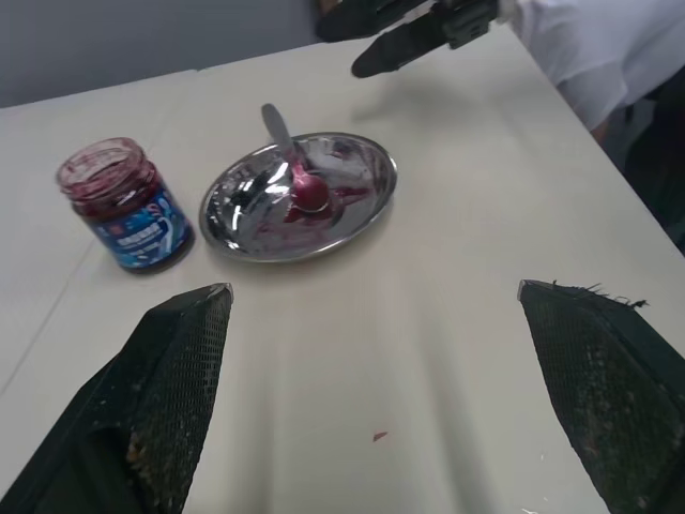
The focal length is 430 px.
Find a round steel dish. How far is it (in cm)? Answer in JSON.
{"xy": [250, 222], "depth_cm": 31.0}
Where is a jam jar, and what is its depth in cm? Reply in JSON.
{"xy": [118, 192], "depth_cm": 25.4}
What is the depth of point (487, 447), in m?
0.179
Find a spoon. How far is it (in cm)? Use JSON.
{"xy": [310, 195], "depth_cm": 30.2}
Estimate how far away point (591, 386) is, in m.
0.074
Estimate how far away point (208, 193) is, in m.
0.314
